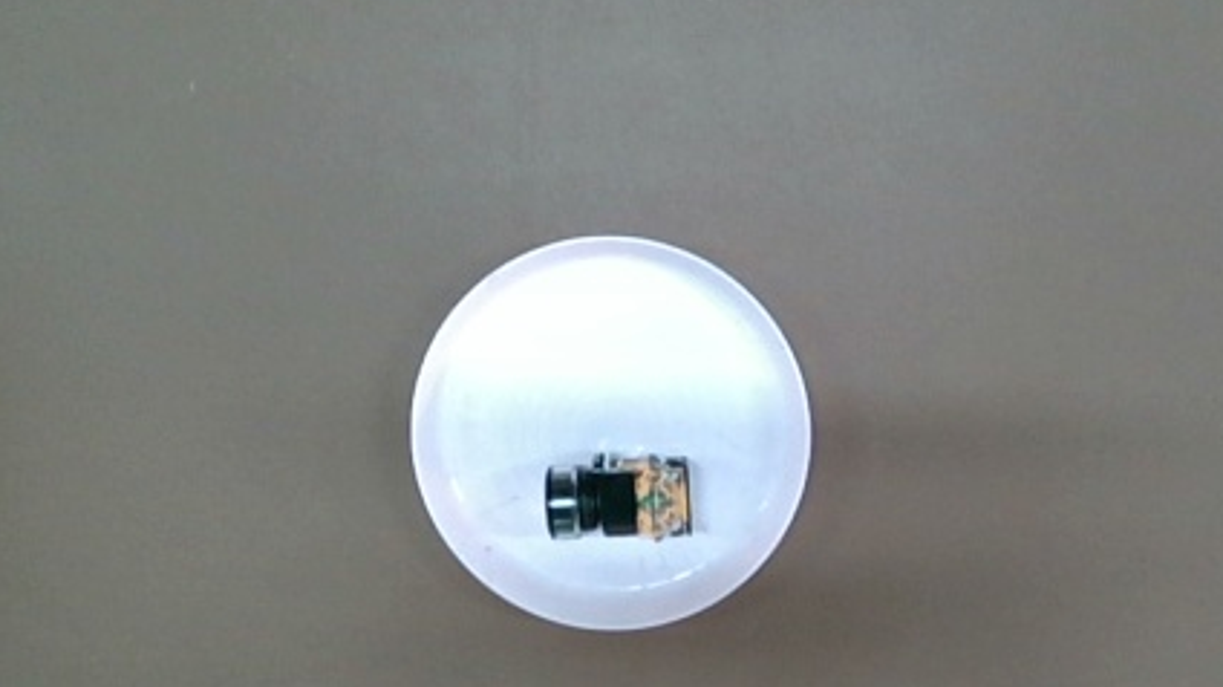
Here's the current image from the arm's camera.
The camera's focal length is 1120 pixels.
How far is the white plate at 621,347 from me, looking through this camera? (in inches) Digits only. 21
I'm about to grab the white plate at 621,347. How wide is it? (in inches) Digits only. 7
